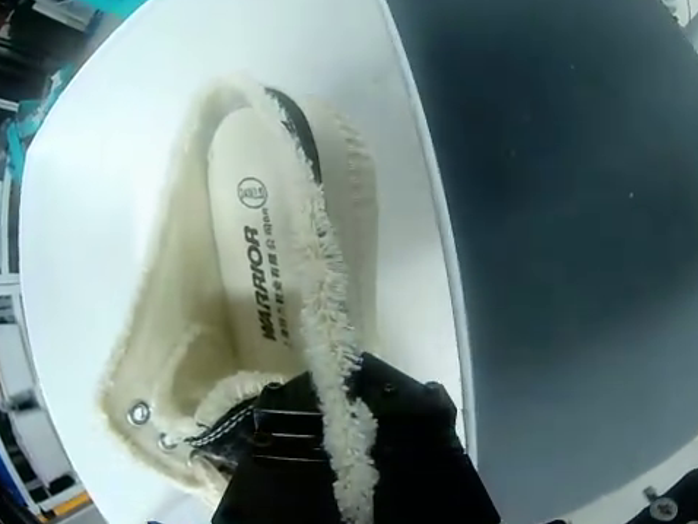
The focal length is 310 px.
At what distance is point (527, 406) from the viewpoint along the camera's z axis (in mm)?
171

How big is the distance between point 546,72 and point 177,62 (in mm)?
358

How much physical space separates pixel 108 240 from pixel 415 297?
1.104 feet

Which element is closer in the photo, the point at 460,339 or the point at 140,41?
the point at 460,339

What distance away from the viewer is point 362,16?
7.61 inches

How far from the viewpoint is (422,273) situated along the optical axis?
187 mm

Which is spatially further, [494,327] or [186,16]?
[186,16]

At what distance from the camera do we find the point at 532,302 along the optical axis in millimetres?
170

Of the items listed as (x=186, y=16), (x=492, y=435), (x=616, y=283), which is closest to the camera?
(x=616, y=283)

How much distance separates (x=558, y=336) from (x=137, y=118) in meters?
0.45

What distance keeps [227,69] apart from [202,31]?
9.1 centimetres

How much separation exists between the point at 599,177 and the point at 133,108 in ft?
1.52

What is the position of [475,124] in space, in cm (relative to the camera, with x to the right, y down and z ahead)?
(8.3, -8.9, 17.6)

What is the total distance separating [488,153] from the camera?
174 millimetres

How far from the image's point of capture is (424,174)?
0.18m

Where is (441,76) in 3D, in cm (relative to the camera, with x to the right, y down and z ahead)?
(6.5, -12.9, 18.0)

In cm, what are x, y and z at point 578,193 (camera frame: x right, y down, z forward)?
(15.1, -4.3, 15.7)

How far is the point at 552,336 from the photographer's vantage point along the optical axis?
16.6cm

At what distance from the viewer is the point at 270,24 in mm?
217

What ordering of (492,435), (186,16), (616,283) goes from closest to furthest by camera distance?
(616,283), (492,435), (186,16)

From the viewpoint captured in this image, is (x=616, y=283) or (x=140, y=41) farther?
(x=140, y=41)

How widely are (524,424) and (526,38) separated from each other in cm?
28.4

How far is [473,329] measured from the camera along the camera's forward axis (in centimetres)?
18.2
